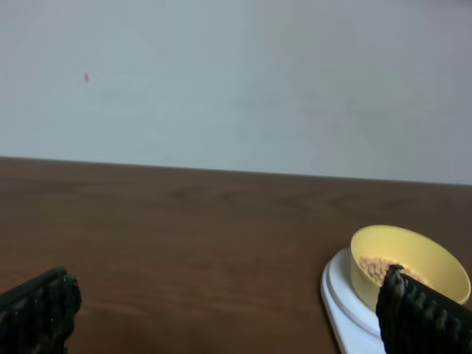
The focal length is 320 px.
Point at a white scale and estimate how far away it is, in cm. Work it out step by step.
Pixel: (352, 316)
Endpoints: (327, 313), (362, 301)
Span in the image = sqrt((362 - 327)^2 + (313 - 301)^2) = 37 px
Physical span: about 3.8 cm
Distance = focal length * physical span / span in the image = 320 * 3.8 / 37 = 32.9 cm
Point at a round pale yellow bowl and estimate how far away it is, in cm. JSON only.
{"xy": [391, 242], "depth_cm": 39.0}
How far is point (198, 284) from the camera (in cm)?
38.5
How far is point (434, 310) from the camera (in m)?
0.071
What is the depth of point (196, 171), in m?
0.643
